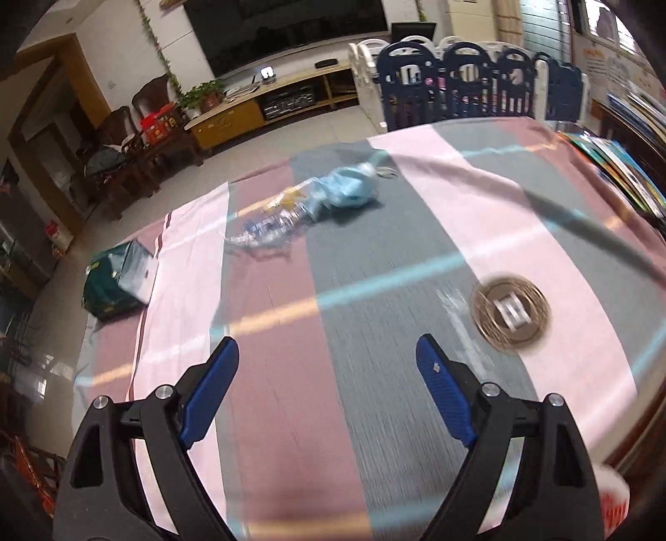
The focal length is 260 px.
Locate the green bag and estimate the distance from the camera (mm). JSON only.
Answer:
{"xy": [119, 281], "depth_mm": 272}

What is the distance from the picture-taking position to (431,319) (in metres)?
0.209

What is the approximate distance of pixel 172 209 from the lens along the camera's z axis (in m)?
1.611

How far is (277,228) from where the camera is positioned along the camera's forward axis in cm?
31.6

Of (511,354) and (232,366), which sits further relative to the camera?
(511,354)

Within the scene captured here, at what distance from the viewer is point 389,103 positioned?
113.5 centimetres

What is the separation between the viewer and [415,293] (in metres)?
0.228

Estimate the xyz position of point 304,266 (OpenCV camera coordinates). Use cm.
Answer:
(-2.7, -0.4, 28.1)

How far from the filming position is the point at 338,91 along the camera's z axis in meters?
1.761

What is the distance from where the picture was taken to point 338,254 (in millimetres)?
280

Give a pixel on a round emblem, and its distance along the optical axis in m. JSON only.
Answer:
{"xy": [510, 312], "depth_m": 0.188}

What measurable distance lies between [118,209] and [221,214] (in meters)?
2.804

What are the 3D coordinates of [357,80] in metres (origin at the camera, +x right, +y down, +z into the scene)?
(0.200, -1.380, 1.489)

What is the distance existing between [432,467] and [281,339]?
17.5 centimetres

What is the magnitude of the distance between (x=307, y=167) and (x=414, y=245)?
0.240 m

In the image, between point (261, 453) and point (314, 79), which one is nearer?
point (261, 453)

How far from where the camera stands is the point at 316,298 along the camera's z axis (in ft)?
0.827

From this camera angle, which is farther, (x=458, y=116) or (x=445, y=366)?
(x=458, y=116)

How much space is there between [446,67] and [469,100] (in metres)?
0.258
